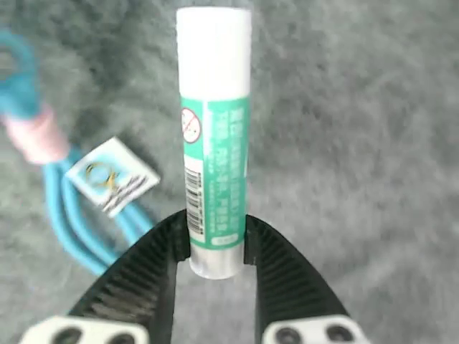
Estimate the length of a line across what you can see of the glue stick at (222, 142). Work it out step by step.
True size: about 2.0 cm
Edges: (183, 142), (247, 142)
Apparent size = 247 - 183 = 64 px
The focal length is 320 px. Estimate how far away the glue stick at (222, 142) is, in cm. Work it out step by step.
Depth = focal length * true size / apparent size = 320 * 2.0 / 64 = 10.0 cm
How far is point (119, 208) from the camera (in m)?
0.155
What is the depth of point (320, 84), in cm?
13.6
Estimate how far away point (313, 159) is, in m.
0.151
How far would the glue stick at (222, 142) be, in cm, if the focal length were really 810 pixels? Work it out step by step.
Depth = focal length * true size / apparent size = 810 * 2.0 / 64 = 25.3 cm
